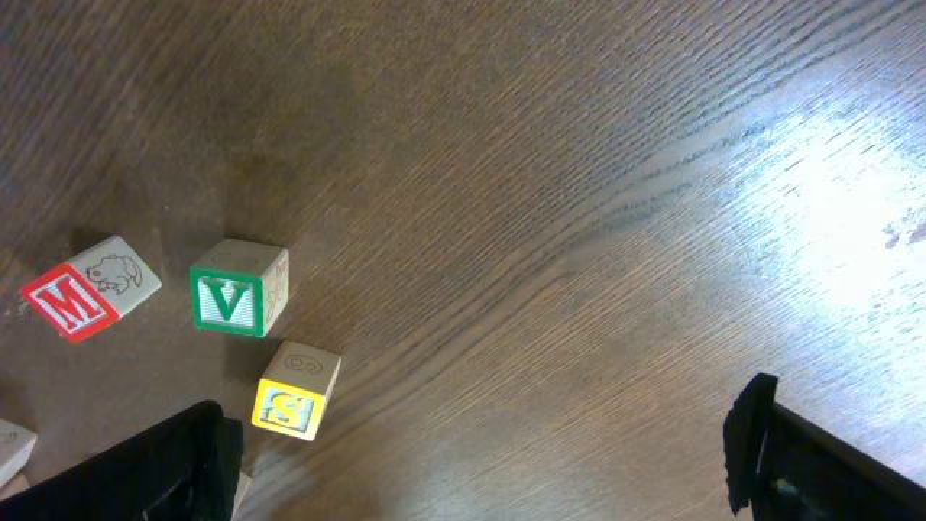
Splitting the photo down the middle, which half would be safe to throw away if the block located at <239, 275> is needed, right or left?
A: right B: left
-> A
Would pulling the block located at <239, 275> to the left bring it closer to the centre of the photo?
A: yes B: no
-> B
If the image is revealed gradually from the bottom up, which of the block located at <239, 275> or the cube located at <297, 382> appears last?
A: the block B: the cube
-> A
